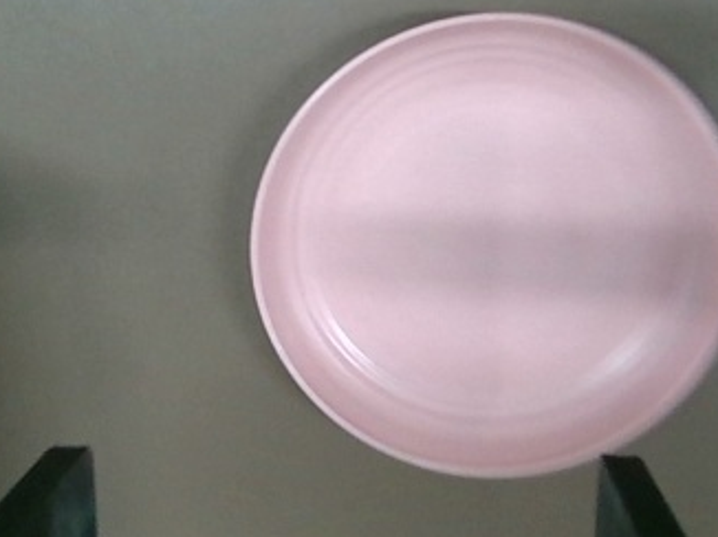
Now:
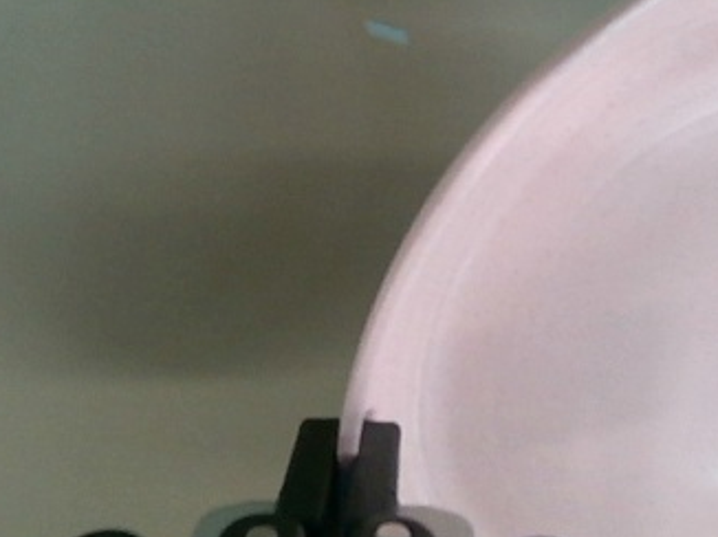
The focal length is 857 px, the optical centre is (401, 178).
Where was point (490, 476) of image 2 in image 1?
out of view
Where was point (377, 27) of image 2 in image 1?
out of view
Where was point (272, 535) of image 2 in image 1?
on the gripper
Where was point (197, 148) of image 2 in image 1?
out of view
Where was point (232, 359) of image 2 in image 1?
out of view
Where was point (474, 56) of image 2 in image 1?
out of view
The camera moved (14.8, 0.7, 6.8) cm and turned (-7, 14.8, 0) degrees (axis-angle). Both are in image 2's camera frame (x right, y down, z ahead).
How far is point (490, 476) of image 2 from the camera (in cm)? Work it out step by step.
Same point in image 1: out of view, so can't triangulate
Estimated depth ≈ 18.0 cm
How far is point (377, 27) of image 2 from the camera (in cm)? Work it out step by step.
Same point in image 1: out of view, so can't triangulate
Estimated depth ≈ 32.9 cm
